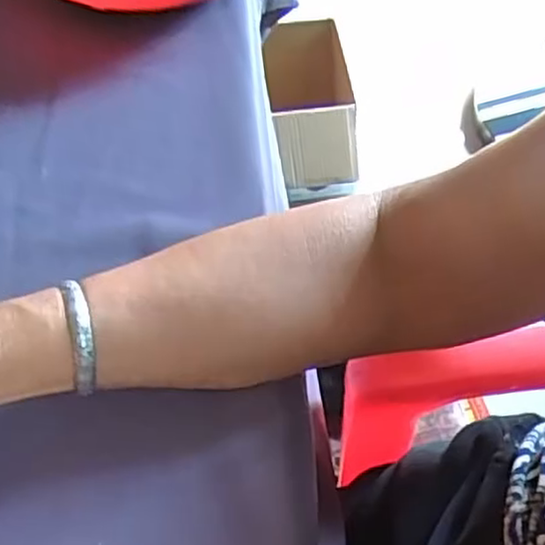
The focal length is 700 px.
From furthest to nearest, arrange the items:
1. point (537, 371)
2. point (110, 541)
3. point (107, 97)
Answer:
point (107, 97) > point (537, 371) > point (110, 541)

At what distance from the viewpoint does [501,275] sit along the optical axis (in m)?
0.33

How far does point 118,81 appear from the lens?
20.87 inches

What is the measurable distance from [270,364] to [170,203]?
0.16m

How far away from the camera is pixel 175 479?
13.03 inches

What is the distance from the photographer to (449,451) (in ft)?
1.35

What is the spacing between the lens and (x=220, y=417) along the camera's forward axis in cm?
34.6

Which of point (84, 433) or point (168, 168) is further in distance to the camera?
point (168, 168)

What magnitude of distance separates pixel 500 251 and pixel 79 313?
19.3 centimetres

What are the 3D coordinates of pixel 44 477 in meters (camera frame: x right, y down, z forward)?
(-0.103, 0.094, 0.334)

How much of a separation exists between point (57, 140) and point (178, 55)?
0.364ft

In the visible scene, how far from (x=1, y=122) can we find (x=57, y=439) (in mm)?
254

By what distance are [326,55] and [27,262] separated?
0.93 metres

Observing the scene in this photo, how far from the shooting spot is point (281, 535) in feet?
1.01

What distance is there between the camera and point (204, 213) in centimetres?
45.0

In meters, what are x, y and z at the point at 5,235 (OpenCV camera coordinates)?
(-0.156, -0.021, 0.442)

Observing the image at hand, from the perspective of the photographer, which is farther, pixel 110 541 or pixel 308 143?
pixel 308 143

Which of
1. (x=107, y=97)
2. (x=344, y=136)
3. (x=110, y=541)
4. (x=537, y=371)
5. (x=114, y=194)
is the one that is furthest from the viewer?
(x=344, y=136)

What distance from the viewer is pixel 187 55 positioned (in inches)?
21.04

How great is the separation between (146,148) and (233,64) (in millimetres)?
109

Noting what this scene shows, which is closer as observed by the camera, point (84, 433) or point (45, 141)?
point (84, 433)

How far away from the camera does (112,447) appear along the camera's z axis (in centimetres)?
33.9

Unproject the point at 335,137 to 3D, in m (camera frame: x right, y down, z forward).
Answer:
(0.100, -0.207, 1.092)
